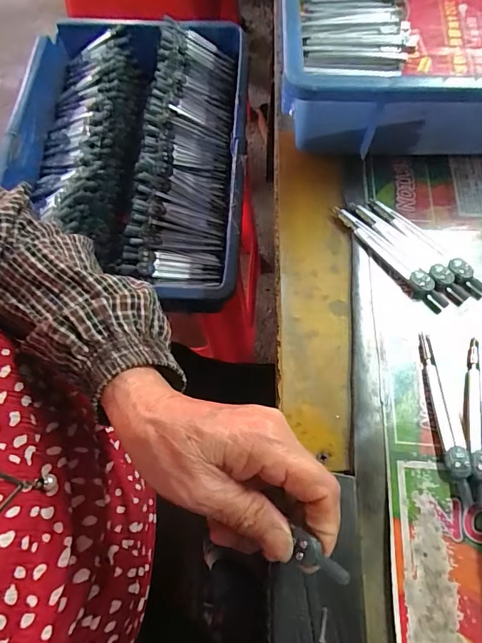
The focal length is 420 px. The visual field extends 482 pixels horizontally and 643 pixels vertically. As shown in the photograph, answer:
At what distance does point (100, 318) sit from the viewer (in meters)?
0.25

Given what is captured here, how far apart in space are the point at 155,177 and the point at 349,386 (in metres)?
0.34

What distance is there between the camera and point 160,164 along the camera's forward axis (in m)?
0.50

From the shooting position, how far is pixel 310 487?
0.659 feet

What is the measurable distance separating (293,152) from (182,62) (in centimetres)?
30.1

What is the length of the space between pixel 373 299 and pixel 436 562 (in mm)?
175

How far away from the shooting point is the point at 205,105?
58.8 centimetres

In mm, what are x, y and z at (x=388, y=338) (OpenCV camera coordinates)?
(105, 13, 302)

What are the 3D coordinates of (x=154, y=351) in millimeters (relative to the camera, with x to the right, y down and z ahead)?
(-53, 18, 259)

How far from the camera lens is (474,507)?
0.842 ft

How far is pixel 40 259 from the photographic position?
283 mm

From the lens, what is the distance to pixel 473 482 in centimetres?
25.9

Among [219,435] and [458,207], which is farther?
[458,207]

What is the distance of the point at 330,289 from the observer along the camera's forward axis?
323 mm

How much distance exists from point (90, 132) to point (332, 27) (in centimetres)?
30.6

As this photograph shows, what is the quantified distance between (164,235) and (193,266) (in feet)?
0.15

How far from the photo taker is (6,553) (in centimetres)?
22.4

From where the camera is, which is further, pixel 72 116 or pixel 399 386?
pixel 72 116

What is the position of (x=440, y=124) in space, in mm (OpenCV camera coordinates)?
(154, -152, 335)

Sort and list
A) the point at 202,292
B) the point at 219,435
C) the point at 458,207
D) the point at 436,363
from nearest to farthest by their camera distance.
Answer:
the point at 219,435 < the point at 436,363 < the point at 458,207 < the point at 202,292

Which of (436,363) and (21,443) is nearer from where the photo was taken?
(21,443)

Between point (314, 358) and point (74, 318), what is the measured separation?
0.16m

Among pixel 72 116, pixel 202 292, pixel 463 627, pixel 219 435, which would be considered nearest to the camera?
pixel 219 435
